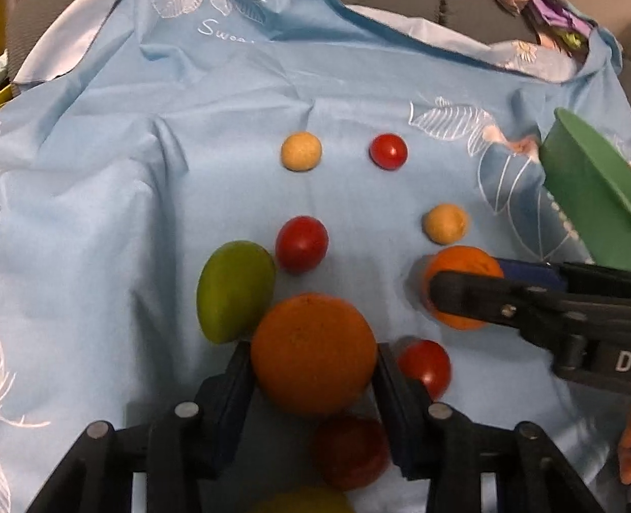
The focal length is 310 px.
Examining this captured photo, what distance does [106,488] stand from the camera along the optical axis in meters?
0.04

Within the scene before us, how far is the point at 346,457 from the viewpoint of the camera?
9.1 cm

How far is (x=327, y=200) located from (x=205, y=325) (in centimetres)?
11.0

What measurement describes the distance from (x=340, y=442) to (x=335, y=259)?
97mm

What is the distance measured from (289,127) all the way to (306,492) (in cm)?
20.8

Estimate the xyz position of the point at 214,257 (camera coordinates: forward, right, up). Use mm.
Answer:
(127, -43, 0)

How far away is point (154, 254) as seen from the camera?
12.5 cm

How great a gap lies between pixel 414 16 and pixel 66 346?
0.62 m

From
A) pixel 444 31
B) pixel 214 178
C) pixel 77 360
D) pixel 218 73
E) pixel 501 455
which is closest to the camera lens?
pixel 501 455

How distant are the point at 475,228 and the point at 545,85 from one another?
0.52m

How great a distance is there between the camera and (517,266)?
0.14m

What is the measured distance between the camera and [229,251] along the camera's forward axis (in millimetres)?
128

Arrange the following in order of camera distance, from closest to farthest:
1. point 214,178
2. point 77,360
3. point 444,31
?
point 77,360 < point 214,178 < point 444,31

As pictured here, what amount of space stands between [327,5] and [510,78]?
373 millimetres

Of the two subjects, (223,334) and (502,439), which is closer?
(502,439)

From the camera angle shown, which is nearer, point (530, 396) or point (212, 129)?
point (530, 396)

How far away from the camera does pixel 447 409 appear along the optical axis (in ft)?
0.24

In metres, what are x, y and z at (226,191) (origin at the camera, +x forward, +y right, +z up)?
(0.184, -0.055, 0.041)

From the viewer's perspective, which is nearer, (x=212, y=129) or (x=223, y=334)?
(x=223, y=334)

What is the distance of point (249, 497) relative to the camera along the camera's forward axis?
0.305 feet

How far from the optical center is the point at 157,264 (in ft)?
0.41

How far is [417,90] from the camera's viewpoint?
0.32m

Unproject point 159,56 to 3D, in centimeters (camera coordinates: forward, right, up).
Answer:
(27.5, -18.0, 23.6)
